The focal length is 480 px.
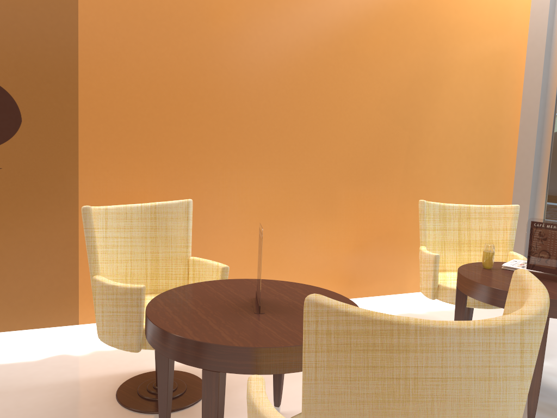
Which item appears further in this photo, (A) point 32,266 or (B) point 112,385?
(A) point 32,266

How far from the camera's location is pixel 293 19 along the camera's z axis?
3.65 m

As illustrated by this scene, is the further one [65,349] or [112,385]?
[65,349]

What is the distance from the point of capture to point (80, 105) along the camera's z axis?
3.12 metres

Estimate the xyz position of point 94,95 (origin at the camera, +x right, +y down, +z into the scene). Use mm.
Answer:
(-1199, -741, 3150)

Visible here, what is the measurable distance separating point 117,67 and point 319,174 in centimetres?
170

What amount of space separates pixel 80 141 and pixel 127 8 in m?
0.92

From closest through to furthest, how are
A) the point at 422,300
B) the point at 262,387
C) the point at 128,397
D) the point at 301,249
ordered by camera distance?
the point at 262,387
the point at 128,397
the point at 301,249
the point at 422,300

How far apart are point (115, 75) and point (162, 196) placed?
0.86 meters

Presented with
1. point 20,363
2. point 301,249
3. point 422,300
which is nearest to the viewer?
point 20,363

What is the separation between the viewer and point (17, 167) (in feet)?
9.90

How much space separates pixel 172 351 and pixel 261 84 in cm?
243

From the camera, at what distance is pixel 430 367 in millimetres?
937

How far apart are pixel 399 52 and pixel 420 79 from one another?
309mm

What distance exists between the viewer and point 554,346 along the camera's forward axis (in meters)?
3.53

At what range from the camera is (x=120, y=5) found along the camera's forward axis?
3.15 m

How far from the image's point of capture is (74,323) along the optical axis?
3.26 m

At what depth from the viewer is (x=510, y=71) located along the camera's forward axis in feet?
15.1

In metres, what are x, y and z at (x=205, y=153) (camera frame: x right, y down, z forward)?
(-0.53, -0.40, 3.50)

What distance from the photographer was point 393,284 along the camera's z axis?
14.2 ft

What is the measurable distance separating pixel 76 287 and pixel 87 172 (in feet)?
2.54

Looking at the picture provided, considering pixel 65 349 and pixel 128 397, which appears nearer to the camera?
pixel 128 397

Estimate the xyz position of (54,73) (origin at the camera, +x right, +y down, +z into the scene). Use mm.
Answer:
(-1411, -855, 3040)
